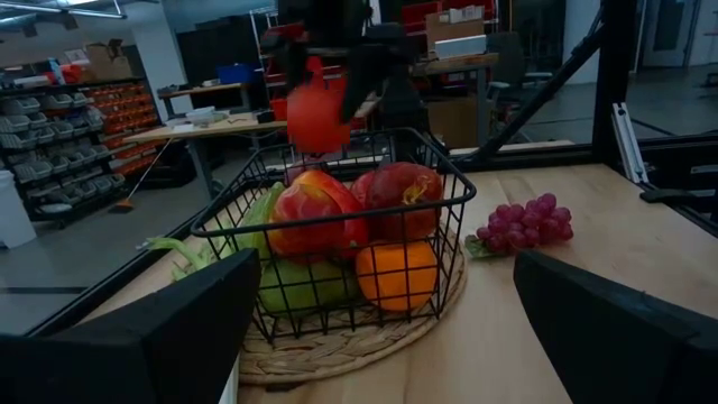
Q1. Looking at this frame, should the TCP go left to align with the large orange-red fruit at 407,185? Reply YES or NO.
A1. NO.

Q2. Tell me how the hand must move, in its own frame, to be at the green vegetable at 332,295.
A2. Left: 37 mm, down: 137 mm, forward: 190 mm.

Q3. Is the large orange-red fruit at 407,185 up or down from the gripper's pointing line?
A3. Down.

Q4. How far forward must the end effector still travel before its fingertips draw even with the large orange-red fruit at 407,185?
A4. 219 mm.

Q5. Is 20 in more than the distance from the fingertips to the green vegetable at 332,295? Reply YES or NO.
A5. YES.

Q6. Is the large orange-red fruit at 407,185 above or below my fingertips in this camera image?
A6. Above.

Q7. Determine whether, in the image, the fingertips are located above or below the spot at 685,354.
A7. Above.

